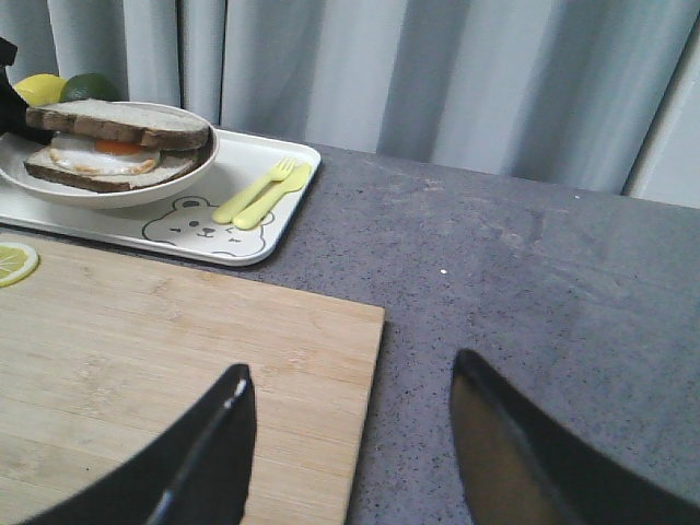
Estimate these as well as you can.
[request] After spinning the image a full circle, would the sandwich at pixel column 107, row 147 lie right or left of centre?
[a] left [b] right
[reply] [a]
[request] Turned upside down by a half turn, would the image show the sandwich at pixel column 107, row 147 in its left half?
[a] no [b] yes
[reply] [a]
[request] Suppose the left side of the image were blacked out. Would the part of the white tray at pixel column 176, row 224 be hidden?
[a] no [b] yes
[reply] [b]
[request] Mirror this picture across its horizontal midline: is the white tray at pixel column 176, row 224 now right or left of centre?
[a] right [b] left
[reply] [b]
